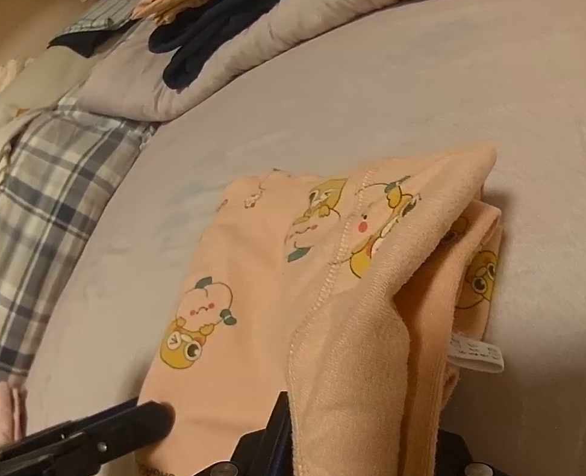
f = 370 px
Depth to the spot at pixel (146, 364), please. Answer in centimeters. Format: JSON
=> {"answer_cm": 25.3}
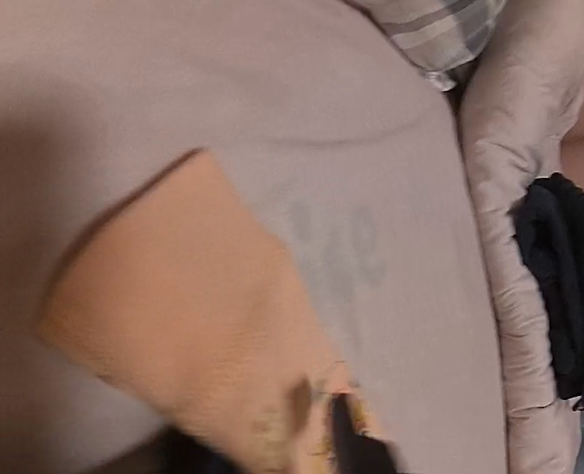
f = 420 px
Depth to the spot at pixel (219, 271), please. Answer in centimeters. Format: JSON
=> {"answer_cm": 12.8}
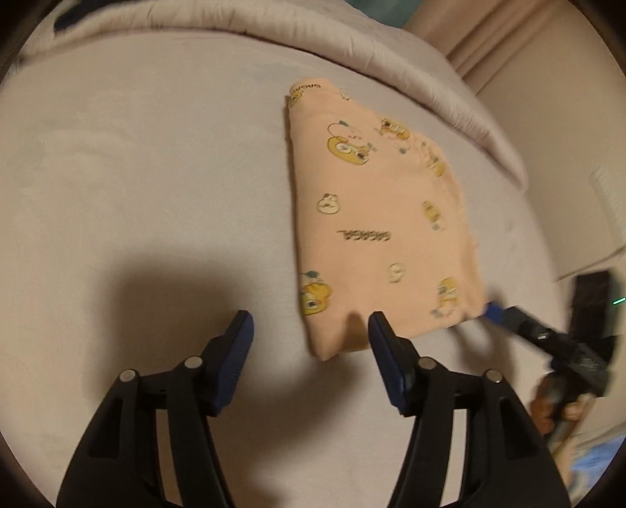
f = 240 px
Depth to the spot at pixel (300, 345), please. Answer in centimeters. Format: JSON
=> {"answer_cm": 11.8}
